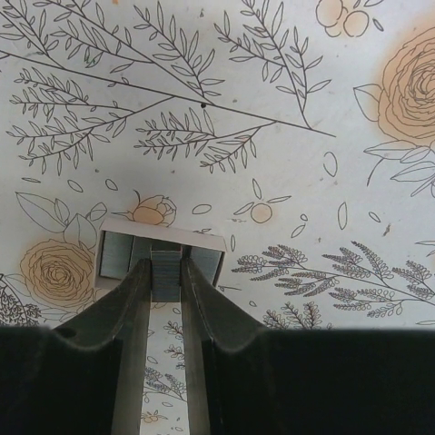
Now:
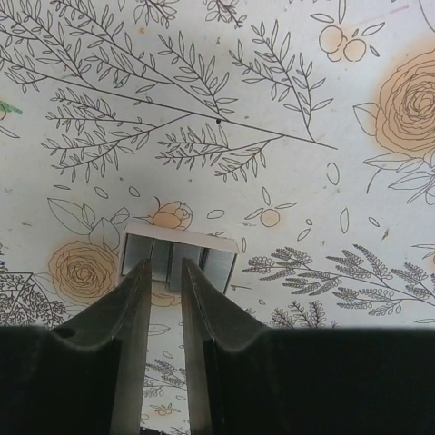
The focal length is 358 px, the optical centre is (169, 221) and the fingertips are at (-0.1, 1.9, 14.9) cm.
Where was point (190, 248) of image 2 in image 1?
[174, 246]
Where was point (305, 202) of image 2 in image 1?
[300, 196]
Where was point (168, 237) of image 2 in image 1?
[150, 234]
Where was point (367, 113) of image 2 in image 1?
[369, 95]
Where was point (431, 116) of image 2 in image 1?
out of view
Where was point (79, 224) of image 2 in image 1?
[52, 221]
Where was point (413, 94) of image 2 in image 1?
[420, 75]
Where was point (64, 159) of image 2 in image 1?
[33, 148]
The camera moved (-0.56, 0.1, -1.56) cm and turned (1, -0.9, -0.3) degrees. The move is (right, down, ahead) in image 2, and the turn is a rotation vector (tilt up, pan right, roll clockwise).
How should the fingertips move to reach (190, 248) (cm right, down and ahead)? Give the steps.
Same point in image 1: (174, 246)
Lens distortion: small
Corrected for the turn = (174, 246) rotated by (-1, 0.9, 0.3) degrees = (179, 252)
Shift in x = 179 - 190 = -11 px
Pixels from centre = 179 - 169 = 10 px
Depth = (focal length * move right - pixels from centre * move ahead) / shift = (358 * (-0.56) - 10 * (-1.56)) / (-11) = (-200.48 - (-15.6)) / (-11) = -184.88 / (-11) = 16.8 cm
Right of the camera = (x - centre x) * depth / focal length = (190 - 169) * 16.8 / 358 = 1.0 cm
Down from the camera = (y - centre y) * depth / focal length = (248 - 221) * 16.8 / 358 = 1.3 cm
Offset = (right, down, depth) - fingertips = (1.0, 1.3, 16.8) - (-0.1, 1.9, 14.9) = (1.1, -0.6, 1.9) cm
Is that point where the fingertips would close? no
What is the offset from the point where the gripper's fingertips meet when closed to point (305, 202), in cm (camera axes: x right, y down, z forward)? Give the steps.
Same point in image 1: (300, 196)
Lens distortion: small
Corrected for the turn = (300, 196) rotated by (-1, 0.9, 0.3) degrees = (306, 203)
Shift in x = 306 - 305 = 1 px, too small to triangulate
Estimated depth ~ 16.4 cm
Right of the camera = (x - centre x) * depth / focal length = (305 - 169) * 16.4 / 358 = 6.2 cm
Down from the camera = (y - centre y) * depth / focal length = (202 - 221) * 16.4 / 358 = -0.9 cm
Offset = (right, down, depth) - fingertips = (6.2, -0.9, 16.4) - (-0.1, 1.9, 14.9) = (6.3, -2.8, 1.5) cm
Is that point where the fingertips would close? no
